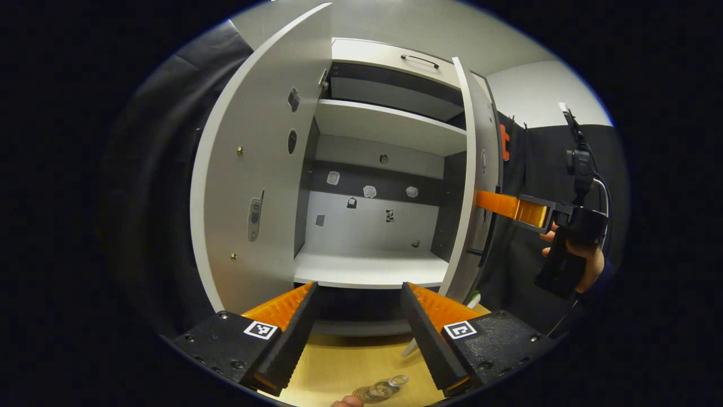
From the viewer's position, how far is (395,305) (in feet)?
1.684

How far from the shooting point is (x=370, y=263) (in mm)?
481

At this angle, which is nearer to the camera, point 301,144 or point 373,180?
point 301,144

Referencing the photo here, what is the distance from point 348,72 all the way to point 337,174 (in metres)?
0.379

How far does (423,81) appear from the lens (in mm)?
362

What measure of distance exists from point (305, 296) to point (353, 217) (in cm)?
50.3

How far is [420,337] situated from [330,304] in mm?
501

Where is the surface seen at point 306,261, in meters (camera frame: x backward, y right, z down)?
(-0.426, -0.137, 0.157)

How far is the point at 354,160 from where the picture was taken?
600 millimetres

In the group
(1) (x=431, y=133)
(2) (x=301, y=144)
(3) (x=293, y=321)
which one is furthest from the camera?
(1) (x=431, y=133)

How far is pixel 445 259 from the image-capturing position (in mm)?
536

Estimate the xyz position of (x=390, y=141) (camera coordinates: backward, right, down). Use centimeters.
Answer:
(-57.8, 10.4, -25.6)

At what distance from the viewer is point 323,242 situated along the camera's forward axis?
61.2 centimetres

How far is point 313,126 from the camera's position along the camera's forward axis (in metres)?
0.426

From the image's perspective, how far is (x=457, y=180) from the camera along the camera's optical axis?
0.545m

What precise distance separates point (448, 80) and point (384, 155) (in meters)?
0.369

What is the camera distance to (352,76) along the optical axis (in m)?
0.390

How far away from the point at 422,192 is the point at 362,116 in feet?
1.252

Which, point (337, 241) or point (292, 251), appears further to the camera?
point (337, 241)

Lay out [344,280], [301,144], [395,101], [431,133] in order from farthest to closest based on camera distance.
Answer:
[395,101] → [431,133] → [344,280] → [301,144]

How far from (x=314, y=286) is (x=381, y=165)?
1.790ft

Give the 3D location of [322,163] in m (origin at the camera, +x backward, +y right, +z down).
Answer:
(-0.588, -0.128, -0.168)

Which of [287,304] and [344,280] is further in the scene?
[344,280]
